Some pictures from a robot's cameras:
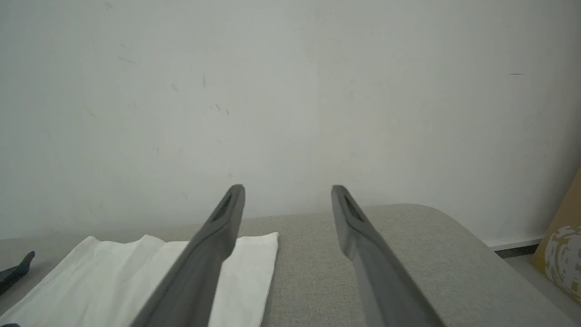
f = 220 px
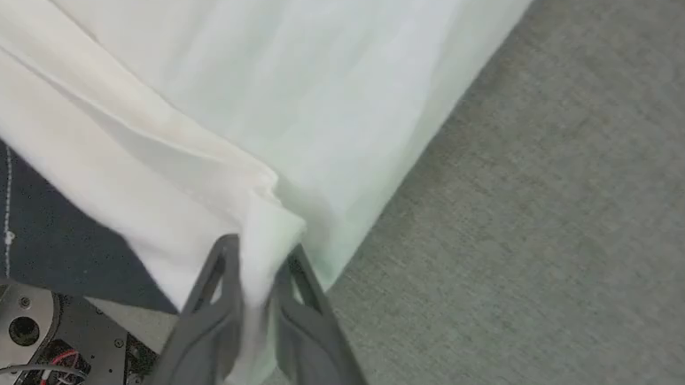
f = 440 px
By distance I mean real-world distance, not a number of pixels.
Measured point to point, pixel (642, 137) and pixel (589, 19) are 33 mm apart.
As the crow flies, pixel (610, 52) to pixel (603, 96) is 12 mm.
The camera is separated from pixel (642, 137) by 124 mm.
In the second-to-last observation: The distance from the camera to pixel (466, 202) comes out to 603 mm.
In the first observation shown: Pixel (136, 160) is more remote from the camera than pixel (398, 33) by 96 mm.
